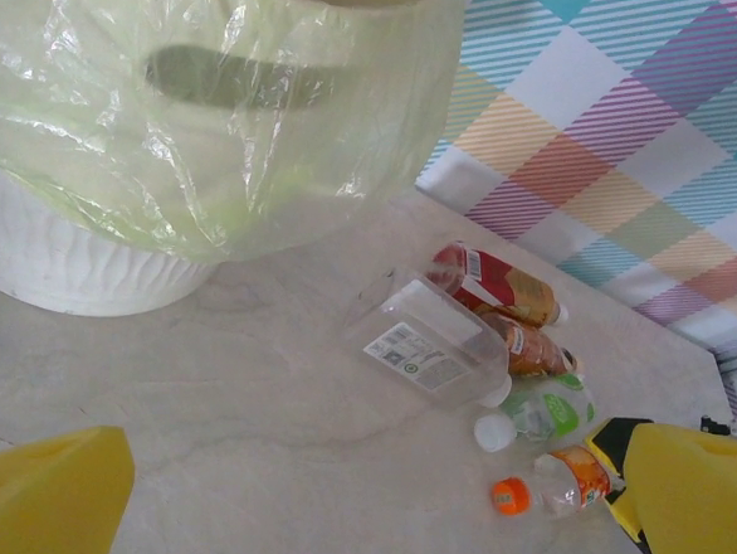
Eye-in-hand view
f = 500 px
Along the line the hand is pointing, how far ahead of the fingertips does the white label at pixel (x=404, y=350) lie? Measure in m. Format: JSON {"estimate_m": 0.293}
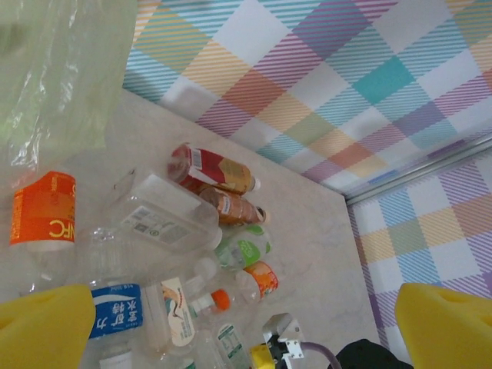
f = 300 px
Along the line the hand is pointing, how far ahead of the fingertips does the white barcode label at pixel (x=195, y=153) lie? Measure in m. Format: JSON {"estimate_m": 0.387}
